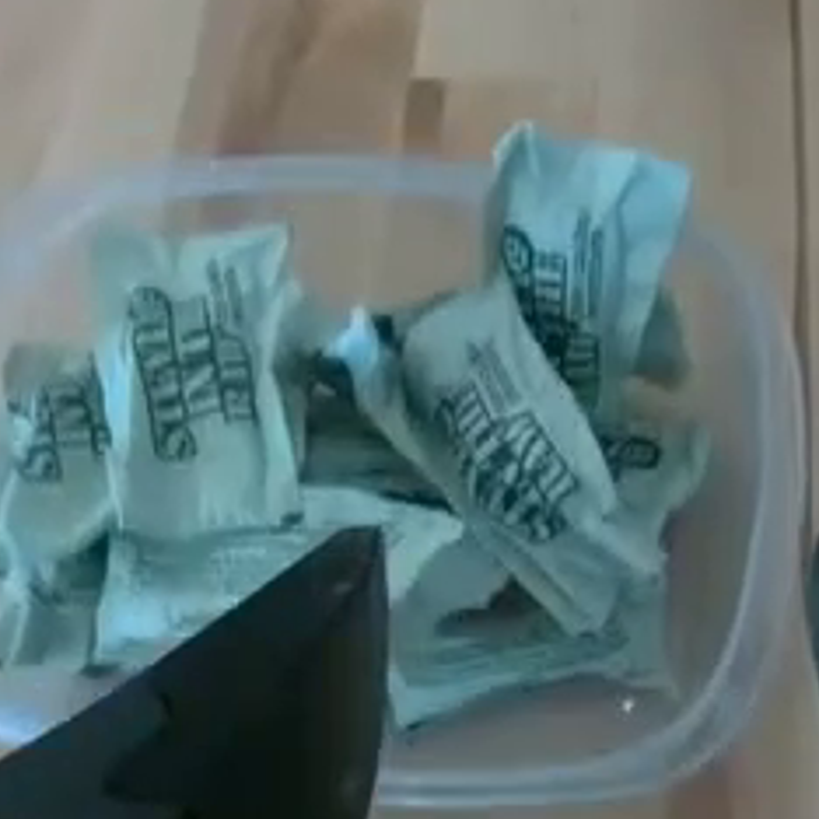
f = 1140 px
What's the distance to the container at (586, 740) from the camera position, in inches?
Estimated at 7.3 inches.
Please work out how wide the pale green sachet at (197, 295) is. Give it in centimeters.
Close to 2.7 centimeters.
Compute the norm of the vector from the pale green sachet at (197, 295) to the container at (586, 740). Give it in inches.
Roughly 3.8 inches.
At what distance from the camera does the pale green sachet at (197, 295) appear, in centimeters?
Approximately 18.0 centimeters.
